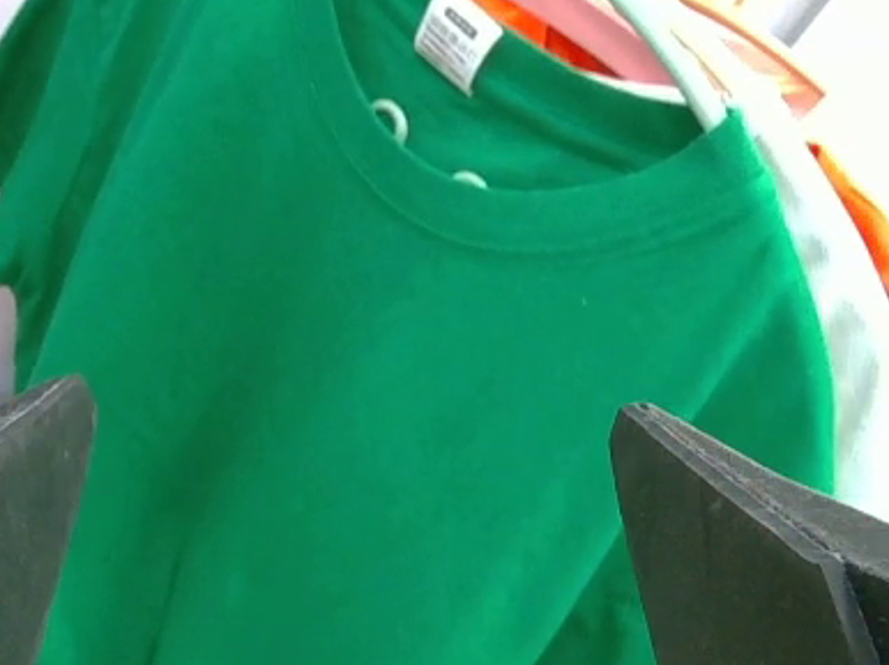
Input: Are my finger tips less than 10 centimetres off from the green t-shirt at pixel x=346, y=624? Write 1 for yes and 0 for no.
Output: 0
